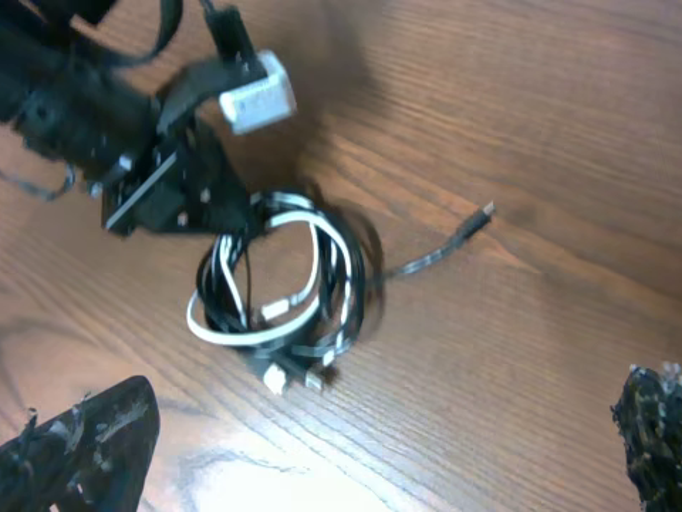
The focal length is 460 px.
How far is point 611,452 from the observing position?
257mm

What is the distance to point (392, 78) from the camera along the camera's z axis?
0.364 meters

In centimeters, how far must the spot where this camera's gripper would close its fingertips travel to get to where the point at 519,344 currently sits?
22.1

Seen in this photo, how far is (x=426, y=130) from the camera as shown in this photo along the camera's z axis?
344mm

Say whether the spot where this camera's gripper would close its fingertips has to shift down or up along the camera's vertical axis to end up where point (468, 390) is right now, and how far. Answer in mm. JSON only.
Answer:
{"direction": "down", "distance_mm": 51}

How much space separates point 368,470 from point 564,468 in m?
0.119

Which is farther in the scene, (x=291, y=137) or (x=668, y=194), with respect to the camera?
(x=291, y=137)

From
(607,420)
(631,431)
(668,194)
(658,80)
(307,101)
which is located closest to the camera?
(631,431)

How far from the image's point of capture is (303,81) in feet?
1.269

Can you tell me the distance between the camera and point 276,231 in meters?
0.357

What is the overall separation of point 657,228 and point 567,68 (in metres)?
0.133

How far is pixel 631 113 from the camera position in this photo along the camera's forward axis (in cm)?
30.4

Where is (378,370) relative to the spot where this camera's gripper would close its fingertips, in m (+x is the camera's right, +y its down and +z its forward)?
(0.018, 0.042, 0.213)

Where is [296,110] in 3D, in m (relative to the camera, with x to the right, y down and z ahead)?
(-0.036, -0.119, 0.381)

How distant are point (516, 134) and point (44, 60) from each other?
0.283 meters

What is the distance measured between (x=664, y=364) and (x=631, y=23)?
24.5 centimetres

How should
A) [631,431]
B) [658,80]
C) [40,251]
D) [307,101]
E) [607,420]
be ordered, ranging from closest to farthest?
[631,431] < [607,420] < [658,80] < [307,101] < [40,251]

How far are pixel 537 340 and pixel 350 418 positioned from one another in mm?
132

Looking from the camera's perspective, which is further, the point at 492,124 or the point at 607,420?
the point at 492,124

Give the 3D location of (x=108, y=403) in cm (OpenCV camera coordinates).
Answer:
(-4.1, 2.6, 8.4)

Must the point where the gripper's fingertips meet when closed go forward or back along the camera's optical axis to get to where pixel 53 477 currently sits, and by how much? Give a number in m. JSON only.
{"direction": "back", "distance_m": 0.026}

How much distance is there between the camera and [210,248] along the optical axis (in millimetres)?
356

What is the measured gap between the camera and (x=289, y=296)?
340mm

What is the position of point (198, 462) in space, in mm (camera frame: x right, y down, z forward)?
(-98, 143, 327)

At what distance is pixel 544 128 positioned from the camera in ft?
1.045

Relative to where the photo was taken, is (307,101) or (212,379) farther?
(307,101)

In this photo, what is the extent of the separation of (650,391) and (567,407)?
0.704 feet
